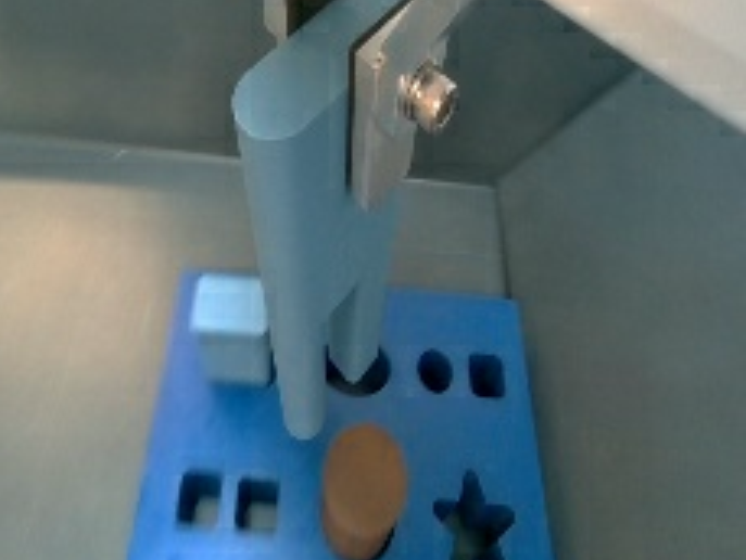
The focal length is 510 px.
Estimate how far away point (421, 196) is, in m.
0.447
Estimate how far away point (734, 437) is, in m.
0.267
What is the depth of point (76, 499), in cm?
32.8
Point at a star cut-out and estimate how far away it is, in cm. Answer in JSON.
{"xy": [477, 525], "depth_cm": 29.8}
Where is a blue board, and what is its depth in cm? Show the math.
Pixel: (229, 555)
Endpoints: (148, 467), (535, 467)
Span in the image = 535 - 148 = 387 px
Actual span ~ 22.6 cm
Distance from the camera = focal length * actual span / span in the image = 510 * 22.6 / 387 = 29.8 cm
